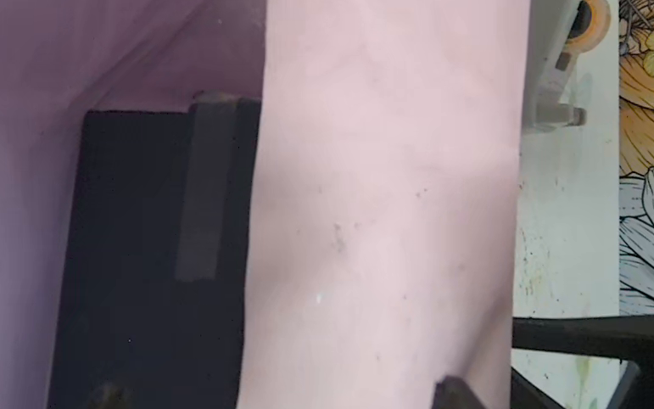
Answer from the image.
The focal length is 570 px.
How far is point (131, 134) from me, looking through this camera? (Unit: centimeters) 14.4 cm
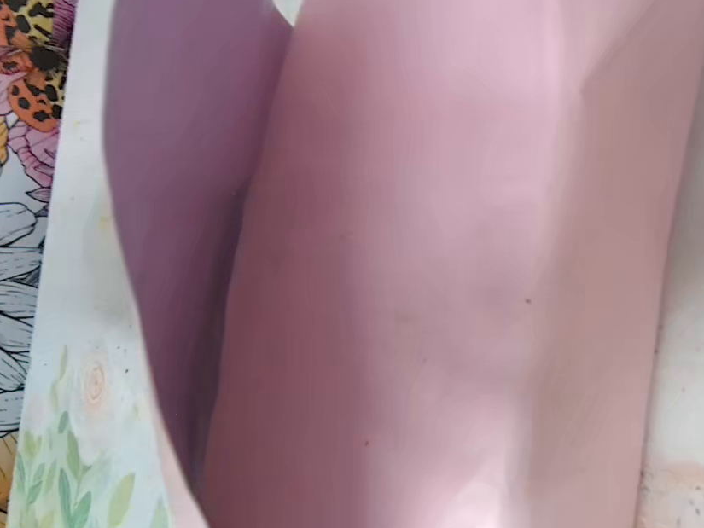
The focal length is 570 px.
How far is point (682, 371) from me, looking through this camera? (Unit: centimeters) 17.1 cm
